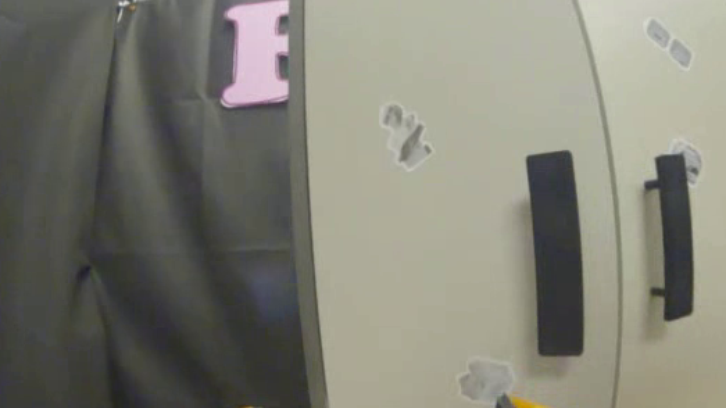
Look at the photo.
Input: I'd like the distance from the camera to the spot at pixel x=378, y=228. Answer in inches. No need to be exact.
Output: 16 in
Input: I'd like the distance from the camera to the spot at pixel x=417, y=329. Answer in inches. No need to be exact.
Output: 15 in
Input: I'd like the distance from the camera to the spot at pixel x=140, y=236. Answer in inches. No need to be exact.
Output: 43 in
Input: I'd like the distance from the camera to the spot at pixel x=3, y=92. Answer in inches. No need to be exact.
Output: 31 in
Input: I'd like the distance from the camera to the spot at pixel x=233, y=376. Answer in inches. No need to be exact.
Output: 41 in
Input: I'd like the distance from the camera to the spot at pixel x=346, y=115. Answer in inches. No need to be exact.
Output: 17 in
